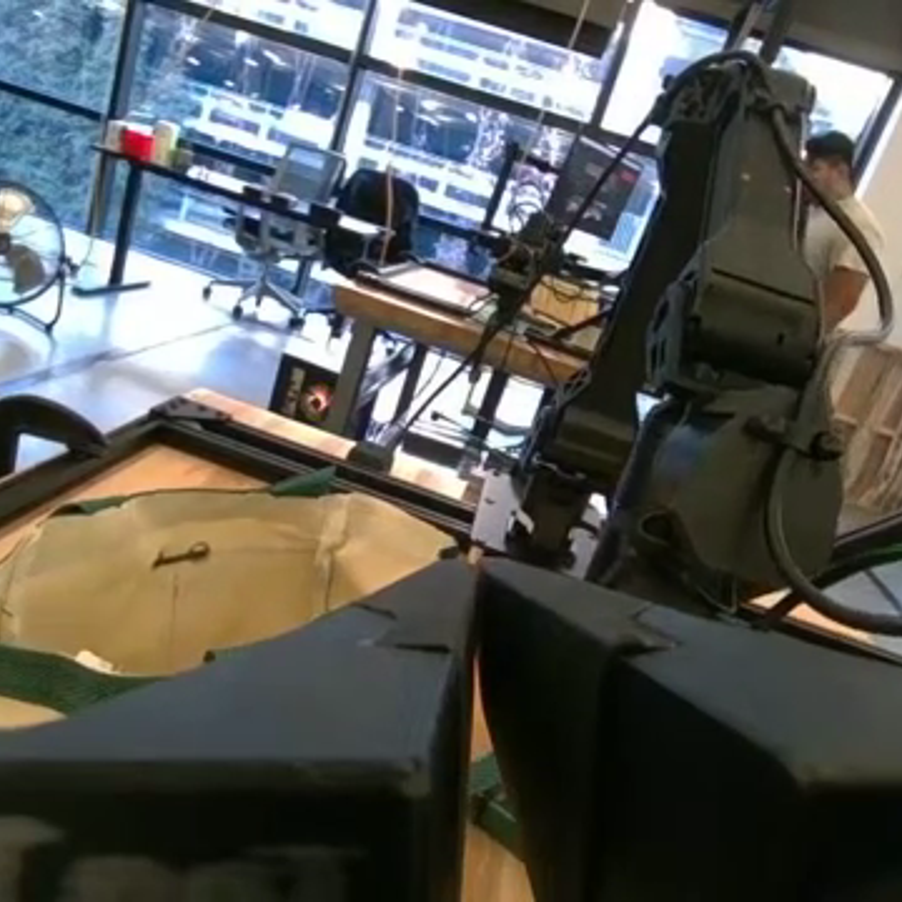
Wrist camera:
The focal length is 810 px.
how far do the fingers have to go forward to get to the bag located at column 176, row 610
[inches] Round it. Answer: 8 inches
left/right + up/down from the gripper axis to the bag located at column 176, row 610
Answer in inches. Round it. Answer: left 4 inches and down 5 inches
